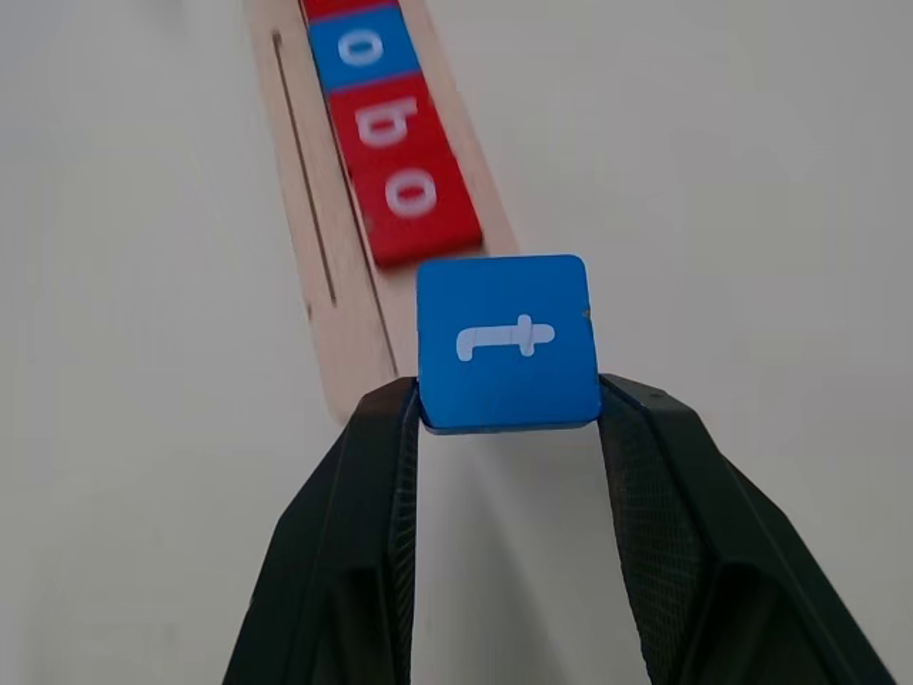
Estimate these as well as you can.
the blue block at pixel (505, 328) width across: 2.9 cm.
